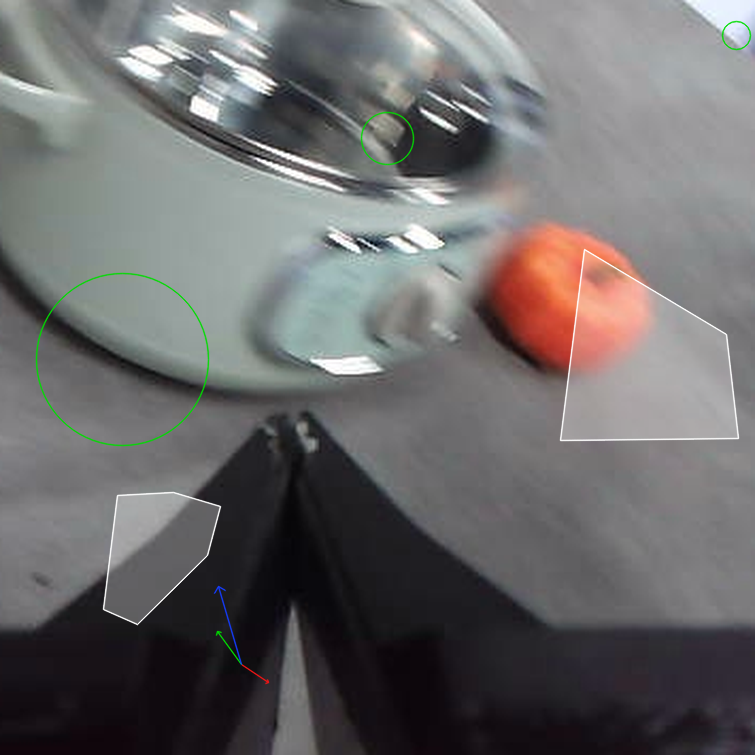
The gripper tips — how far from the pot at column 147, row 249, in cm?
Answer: 23.6
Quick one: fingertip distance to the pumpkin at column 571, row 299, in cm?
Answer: 39.8
